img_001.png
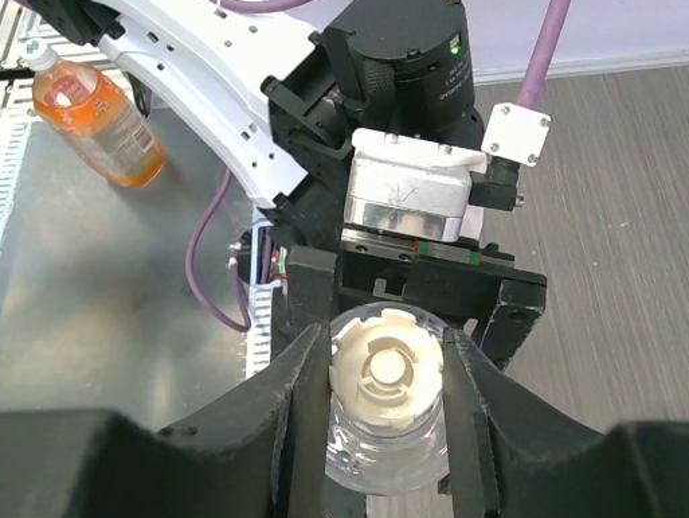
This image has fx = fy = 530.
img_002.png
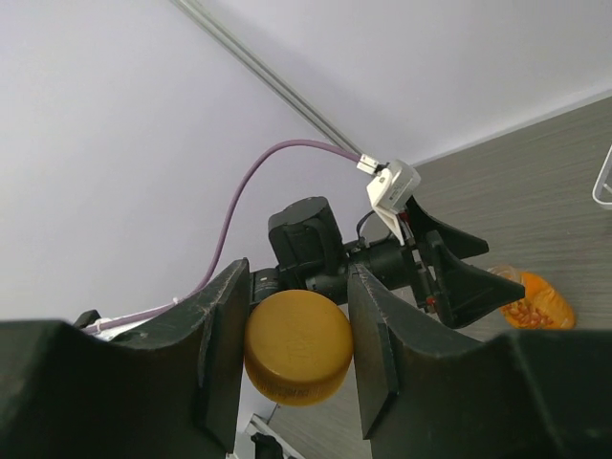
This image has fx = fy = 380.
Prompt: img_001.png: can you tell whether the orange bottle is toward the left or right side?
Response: left

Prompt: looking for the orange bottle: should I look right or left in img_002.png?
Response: right

